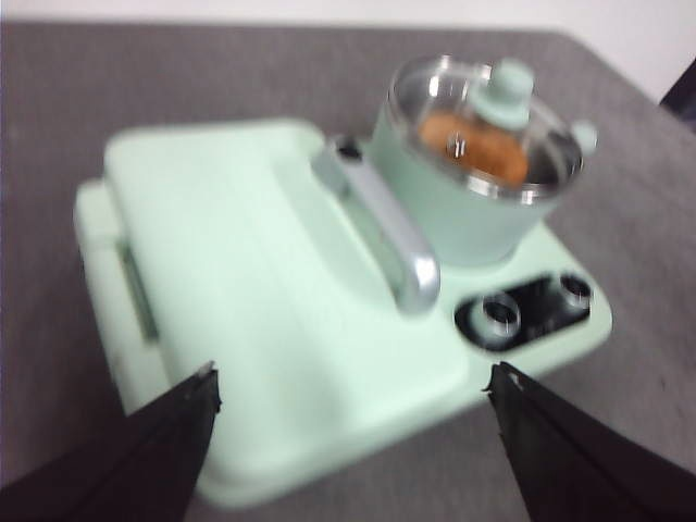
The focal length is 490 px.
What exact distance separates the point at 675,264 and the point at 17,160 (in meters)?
0.68

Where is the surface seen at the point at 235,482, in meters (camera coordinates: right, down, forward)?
(-0.056, 0.102, 0.230)

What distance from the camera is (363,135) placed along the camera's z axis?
1.852 ft

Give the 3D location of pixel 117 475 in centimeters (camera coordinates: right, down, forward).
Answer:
(-3.8, 3.4, 7.9)

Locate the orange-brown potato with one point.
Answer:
(473,147)

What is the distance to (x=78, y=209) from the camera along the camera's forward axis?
0.997 feet

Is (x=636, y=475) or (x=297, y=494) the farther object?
(x=297, y=494)

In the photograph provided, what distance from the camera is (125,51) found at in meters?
0.54

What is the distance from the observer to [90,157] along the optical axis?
43.1cm

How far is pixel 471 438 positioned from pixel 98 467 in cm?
32.8

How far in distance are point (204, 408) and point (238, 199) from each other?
0.23 metres

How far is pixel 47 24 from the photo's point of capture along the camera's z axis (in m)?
0.53

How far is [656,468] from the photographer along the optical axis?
2.98 inches

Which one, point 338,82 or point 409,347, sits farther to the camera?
point 338,82

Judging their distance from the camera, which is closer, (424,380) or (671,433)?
(424,380)

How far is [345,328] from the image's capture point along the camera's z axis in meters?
0.28

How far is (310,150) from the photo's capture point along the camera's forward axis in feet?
1.25

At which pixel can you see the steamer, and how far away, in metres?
[457,208], 0.340 metres

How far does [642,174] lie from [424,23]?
40.9cm
